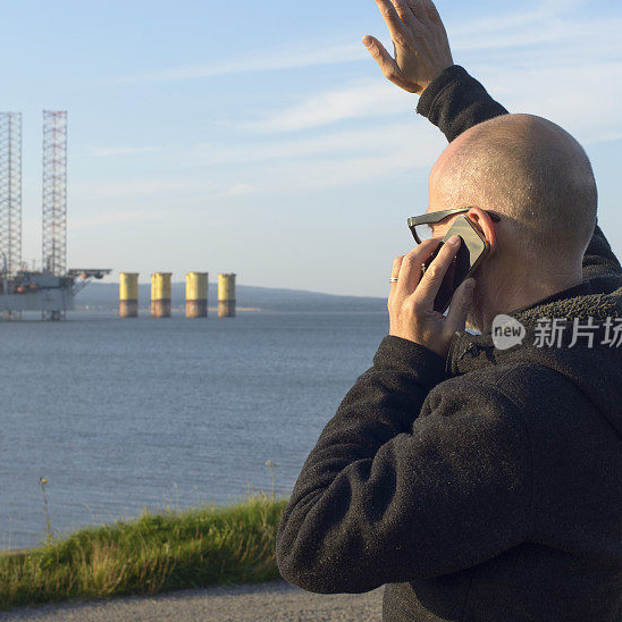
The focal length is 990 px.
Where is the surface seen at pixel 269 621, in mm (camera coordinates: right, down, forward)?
(-246, 1844, 5842)

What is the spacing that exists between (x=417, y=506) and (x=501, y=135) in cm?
58

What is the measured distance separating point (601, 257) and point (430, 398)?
0.76 meters

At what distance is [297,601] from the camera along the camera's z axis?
6.31m

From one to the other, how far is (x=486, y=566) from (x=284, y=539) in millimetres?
294

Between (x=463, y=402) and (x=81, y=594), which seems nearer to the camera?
(x=463, y=402)

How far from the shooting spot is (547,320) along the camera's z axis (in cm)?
143

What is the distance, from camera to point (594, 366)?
136 centimetres

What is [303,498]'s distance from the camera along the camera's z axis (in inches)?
56.6

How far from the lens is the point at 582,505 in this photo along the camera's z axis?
4.55ft

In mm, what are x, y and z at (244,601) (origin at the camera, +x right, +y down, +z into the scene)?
(-428, 1869, 6338)

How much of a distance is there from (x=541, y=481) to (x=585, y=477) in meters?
0.07

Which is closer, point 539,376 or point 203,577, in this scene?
point 539,376

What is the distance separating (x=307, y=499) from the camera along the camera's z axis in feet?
4.71

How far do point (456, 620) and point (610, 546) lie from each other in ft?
0.80

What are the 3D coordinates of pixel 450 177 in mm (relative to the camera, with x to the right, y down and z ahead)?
(217, -208, 1554)

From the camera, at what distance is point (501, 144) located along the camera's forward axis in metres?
1.50

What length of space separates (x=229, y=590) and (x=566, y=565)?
18.0ft

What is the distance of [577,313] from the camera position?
143cm

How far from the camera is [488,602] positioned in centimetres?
142

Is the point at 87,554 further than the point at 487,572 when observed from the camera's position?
Yes
